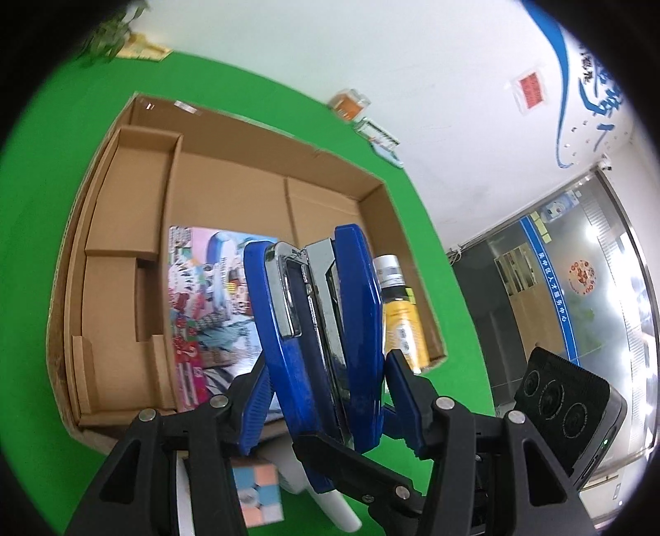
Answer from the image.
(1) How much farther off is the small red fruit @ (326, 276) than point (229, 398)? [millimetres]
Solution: not in frame
(2) Give me the direct distance from point (367, 221) to point (293, 483). [millimetres]
Solution: 439 mm
(3) Point to the cardboard box.
Solution: (231, 181)
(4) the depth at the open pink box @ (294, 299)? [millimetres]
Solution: open pink box not found
(5) does the blue stapler exceed 51 mm in distance from the camera
Solution: yes
